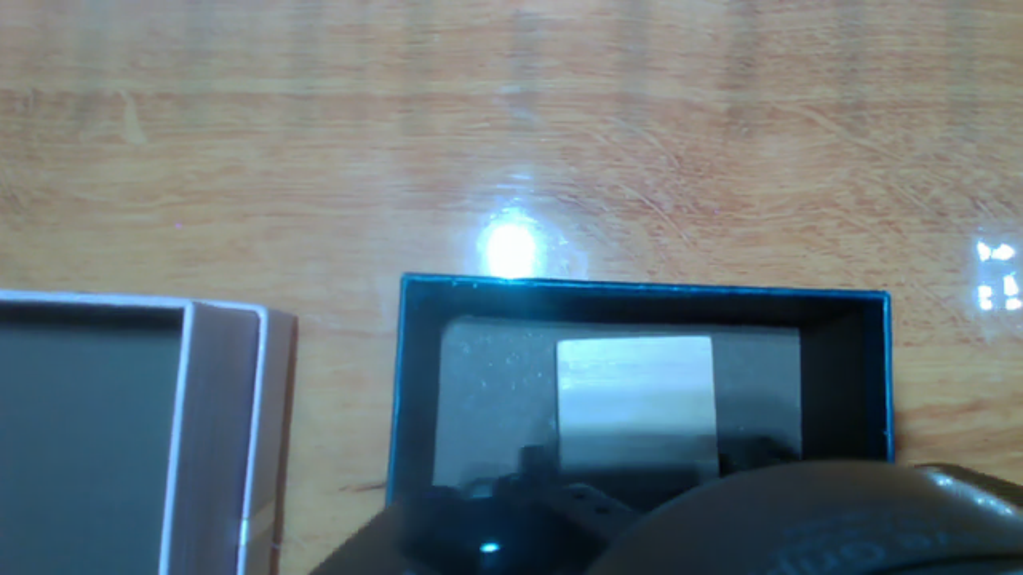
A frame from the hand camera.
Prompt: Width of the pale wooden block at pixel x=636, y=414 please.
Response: Probably around 4.9 centimetres.

